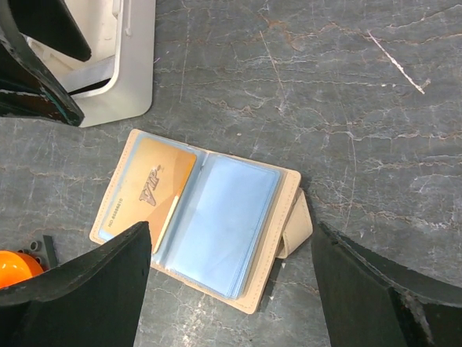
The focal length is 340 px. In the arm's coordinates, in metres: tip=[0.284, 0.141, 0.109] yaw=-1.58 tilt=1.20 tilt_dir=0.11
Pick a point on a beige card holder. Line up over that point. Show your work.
Beige card holder: at (288, 225)
Spot straight below the gripper: (271, 249)
Offset right in the picture ~ 0.012 m
Offset up in the picture ~ 0.015 m
Picture right, in the arm's axes = (cos(yaw), sin(yaw)) = (cos(-1.58), sin(-1.58)) = (-0.009, -1.000)
Picture up, in the arm's axes = (-sin(yaw), cos(yaw)) = (1.000, -0.009)
Move = offset right * picture right + offset up * picture up = 0.012 * (-0.009, -1.000) + 0.015 * (1.000, -0.009) = (0.015, -0.012) m
Target = tip + move = (0.284, 0.141) + (0.015, -0.012) = (0.299, 0.129) m
Length of the move = sqrt(0.015**2 + (-0.012)**2) = 0.019 m
Lined up before moving (within 0.02 m)? 0.019 < 0.02, so yes
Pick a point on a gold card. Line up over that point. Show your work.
Gold card: at (158, 168)
Spot straight below the gripper: (271, 249)
Offset right in the picture ~ -0.092 m
Offset up in the picture ~ 0.069 m
Picture right, in the arm's axes = (cos(yaw), sin(yaw)) = (cos(-1.58), sin(-1.58)) = (-0.009, -1.000)
Picture up, in the arm's axes = (-sin(yaw), cos(yaw)) = (1.000, -0.009)
Move = offset right * picture right + offset up * picture up = -0.092 * (-0.009, -1.000) + 0.069 * (1.000, -0.009) = (0.070, 0.091) m
Target = tip + move = (0.284, 0.141) + (0.070, 0.091) = (0.354, 0.232) m
Length of the move = sqrt(0.070**2 + 0.091**2) = 0.115 m
Lined up before moving (within 0.02 m)? 0.115 >= 0.02, so no
